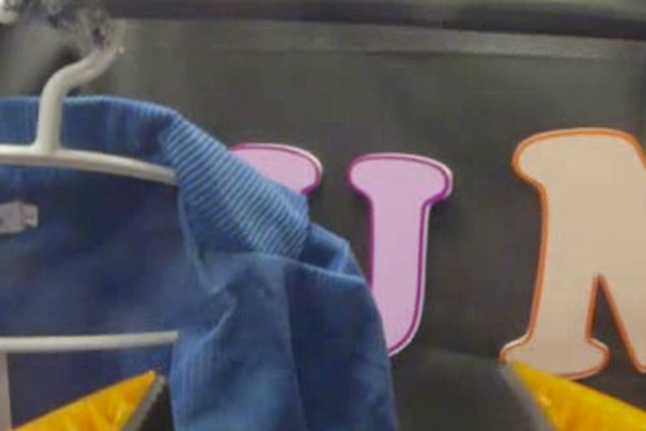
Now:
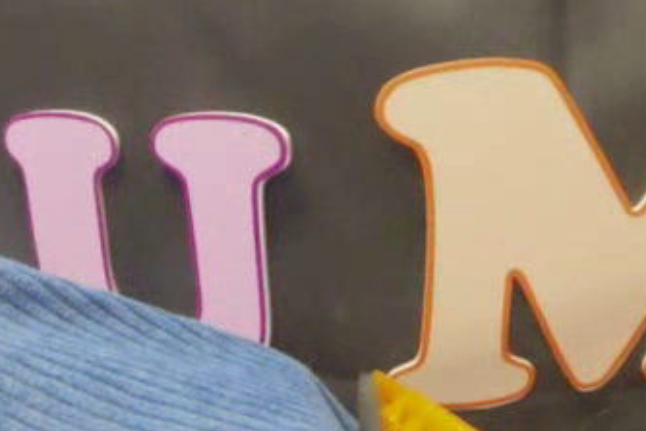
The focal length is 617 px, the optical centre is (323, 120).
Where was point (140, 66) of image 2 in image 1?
[342, 117]
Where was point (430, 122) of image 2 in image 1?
[549, 170]
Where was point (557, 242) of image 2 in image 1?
[631, 258]
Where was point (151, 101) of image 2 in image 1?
[350, 143]
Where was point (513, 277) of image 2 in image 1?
[598, 281]
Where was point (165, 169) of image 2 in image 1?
[356, 192]
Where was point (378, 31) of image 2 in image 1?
[517, 105]
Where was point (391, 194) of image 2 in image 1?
[518, 218]
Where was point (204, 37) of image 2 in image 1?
[394, 100]
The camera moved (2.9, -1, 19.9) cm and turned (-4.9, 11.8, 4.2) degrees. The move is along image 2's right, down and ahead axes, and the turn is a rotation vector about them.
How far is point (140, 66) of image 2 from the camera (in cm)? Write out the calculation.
In image 1: (342, 117)
Lens distortion: too large to triangulate
Depth by eye ≈ 49.5 cm
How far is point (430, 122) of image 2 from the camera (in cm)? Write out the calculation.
In image 1: (549, 170)
Lens distortion: too large to triangulate
Depth by eye ≈ 39.6 cm
